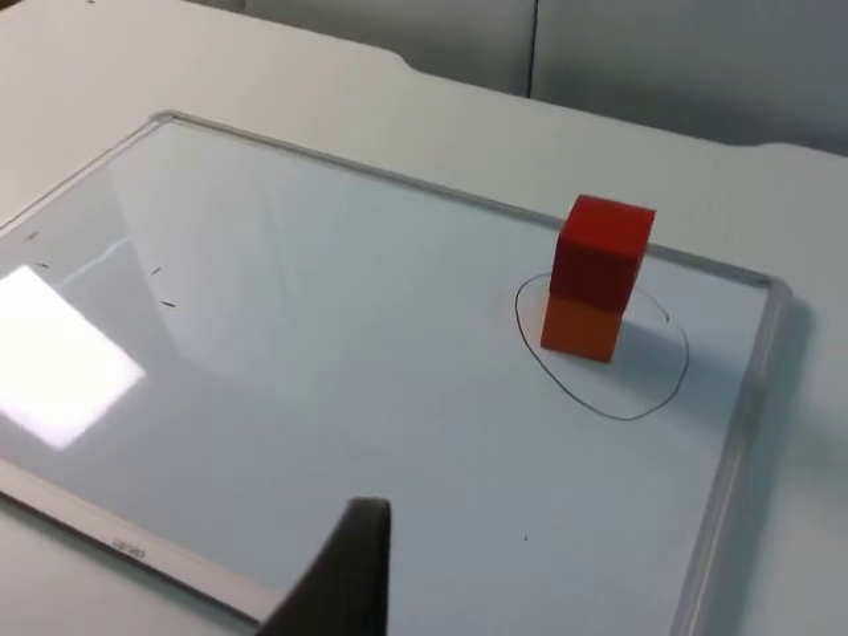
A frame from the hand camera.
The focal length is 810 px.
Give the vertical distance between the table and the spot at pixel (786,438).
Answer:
Its height is 0.000 m.
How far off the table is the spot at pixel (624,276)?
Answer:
Its height is 0.085 m.
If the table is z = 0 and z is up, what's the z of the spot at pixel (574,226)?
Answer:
It's 0.104 m up.
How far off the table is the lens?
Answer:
It's 0.400 m up.
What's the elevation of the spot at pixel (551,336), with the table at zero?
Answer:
It's 0.020 m up.
